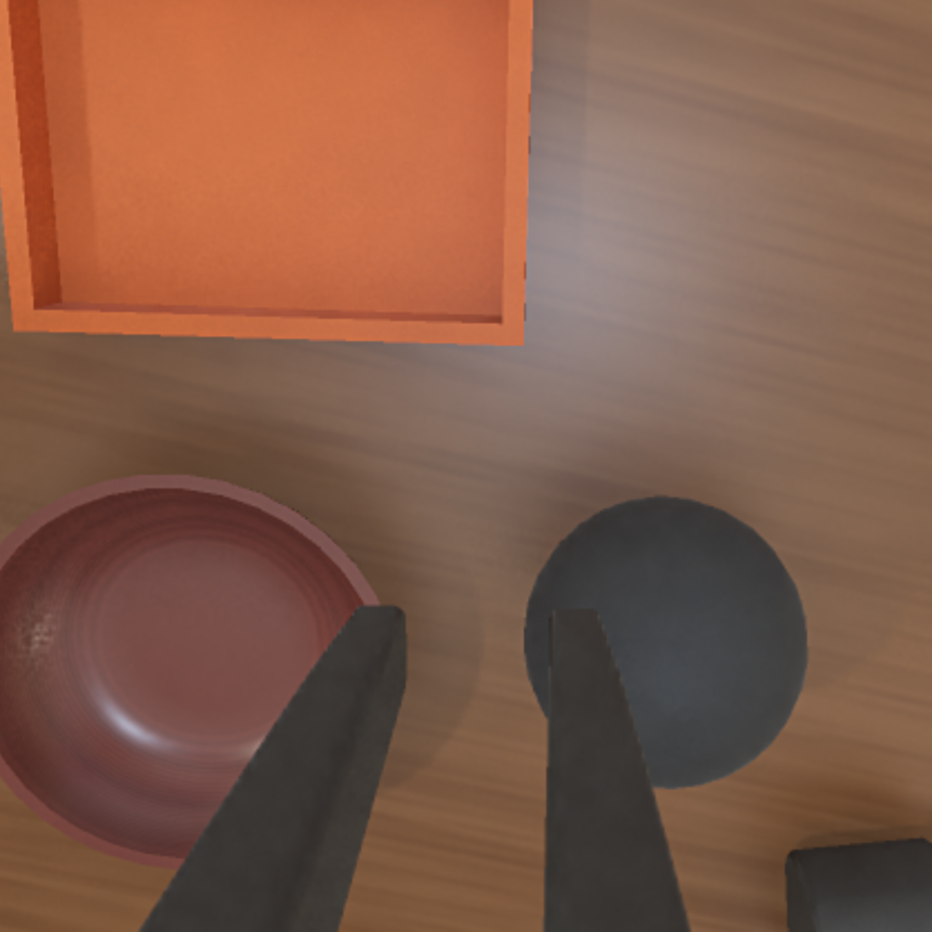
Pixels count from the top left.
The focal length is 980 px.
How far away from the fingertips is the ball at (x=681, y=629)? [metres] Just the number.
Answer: 0.050
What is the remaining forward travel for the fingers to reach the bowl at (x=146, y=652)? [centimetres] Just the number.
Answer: 8.0
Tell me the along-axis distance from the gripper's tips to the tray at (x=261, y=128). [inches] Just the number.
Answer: 3.3
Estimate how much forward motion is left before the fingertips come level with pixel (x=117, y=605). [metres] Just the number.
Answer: 0.080
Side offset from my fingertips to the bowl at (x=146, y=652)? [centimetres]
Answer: 8.3 to the left
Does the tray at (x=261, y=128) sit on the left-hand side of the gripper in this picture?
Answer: yes
